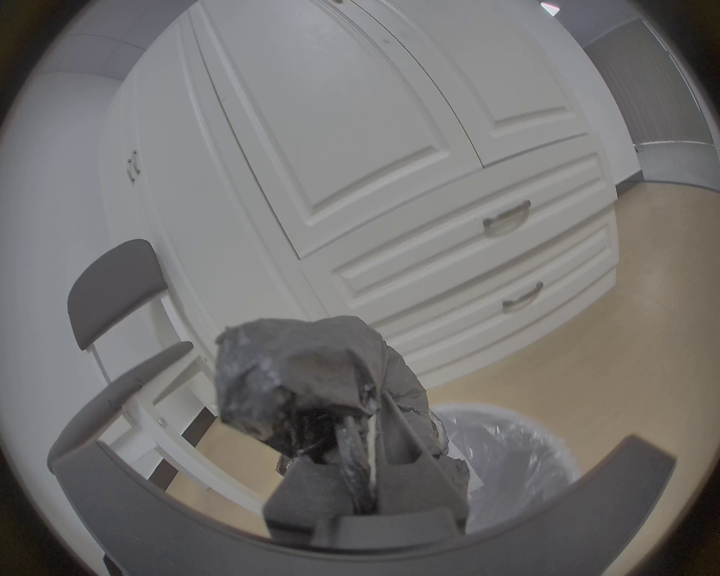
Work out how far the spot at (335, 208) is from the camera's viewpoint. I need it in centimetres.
Its depth is about 34.3 centimetres.
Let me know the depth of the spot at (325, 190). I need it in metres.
Its depth is about 0.334 metres.
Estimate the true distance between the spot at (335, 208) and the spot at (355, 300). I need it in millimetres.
That's roughly 180 millimetres.
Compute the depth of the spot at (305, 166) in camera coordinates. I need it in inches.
About 12.7 inches.
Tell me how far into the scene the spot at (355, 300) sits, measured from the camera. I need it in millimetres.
Somewhere near 383 millimetres.
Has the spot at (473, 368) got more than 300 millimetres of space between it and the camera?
Yes.
